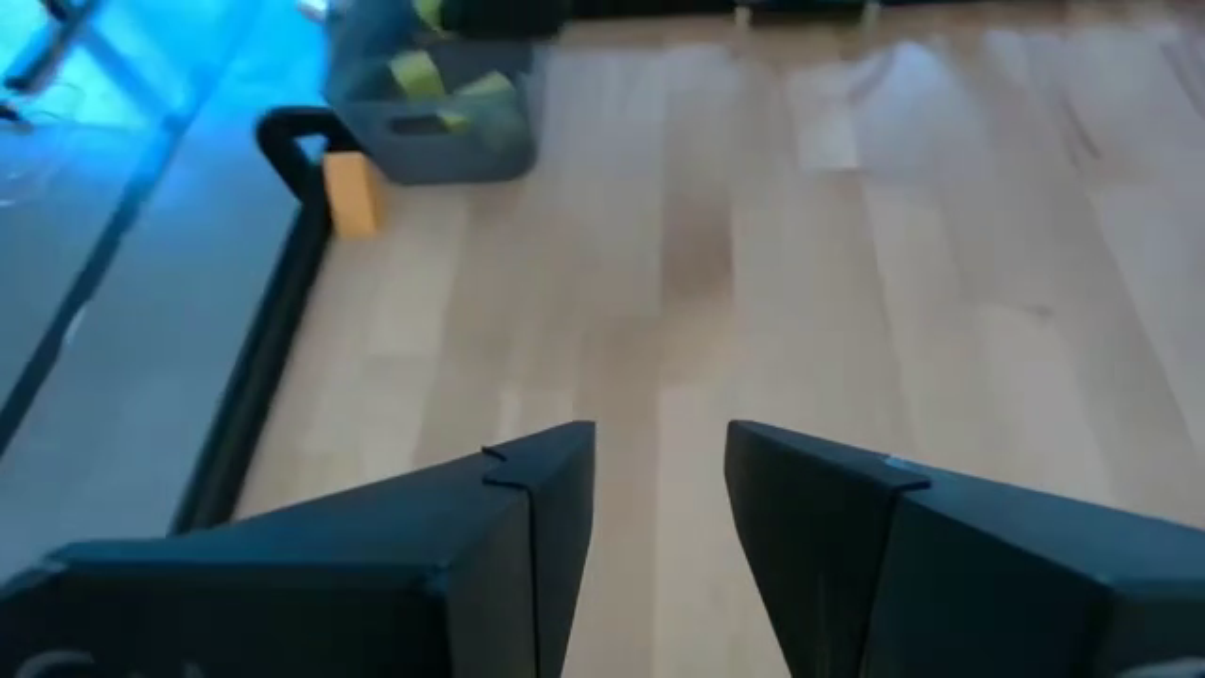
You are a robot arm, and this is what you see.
Question: need width of the small tan block seen at (353, 176)
In cm, please. Use a full sentence.
Answer: The breadth of the small tan block seen at (353, 176) is about 3.8cm.

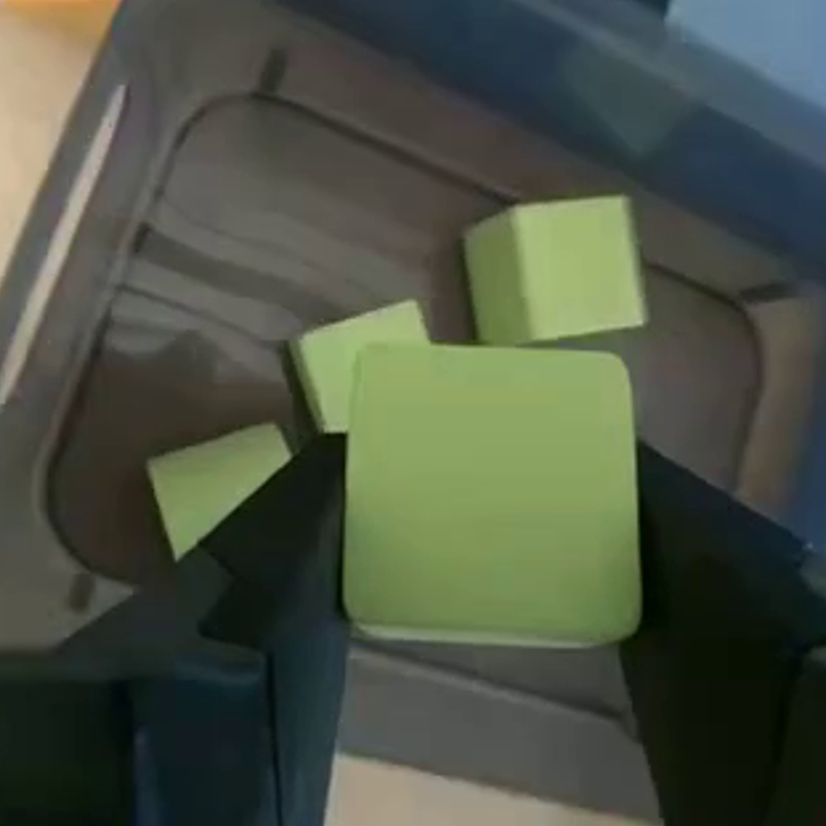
Question: need width of the light green block seen at (490, 559)
In cm, please. Use a full sentence.
Answer: The breadth of the light green block seen at (490, 559) is about 2.9cm.

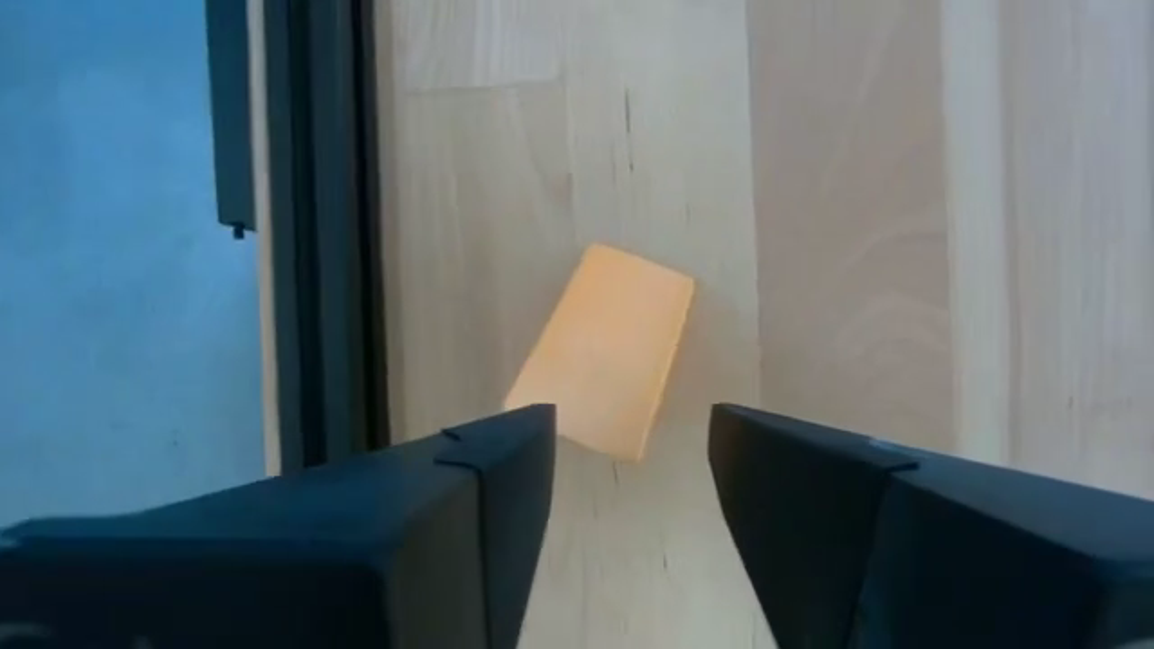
Question: need width of the orange block
In cm, please. Use a full sentence.
Answer: The breadth of the orange block is about 3.3cm.

